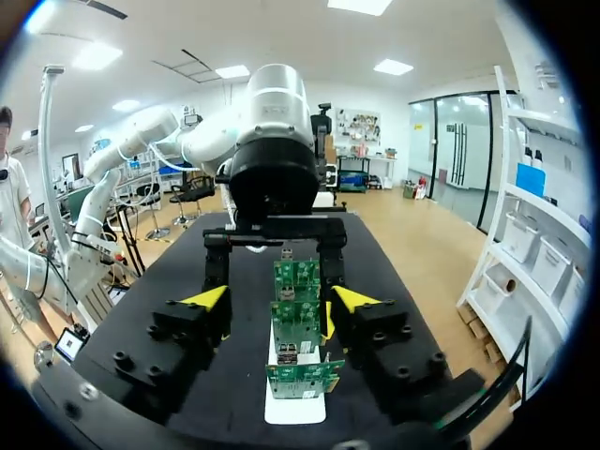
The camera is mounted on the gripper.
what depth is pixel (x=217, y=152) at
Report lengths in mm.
The estimated depth of pixel (x=217, y=152) from the camera is 283 millimetres.
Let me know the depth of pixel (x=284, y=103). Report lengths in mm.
The range from the camera to pixel (x=284, y=103) is 205 millimetres.
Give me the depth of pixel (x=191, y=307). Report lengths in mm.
The camera depth at pixel (x=191, y=307) is 81 millimetres.
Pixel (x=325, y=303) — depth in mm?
The camera sees pixel (x=325, y=303) at a depth of 157 millimetres.
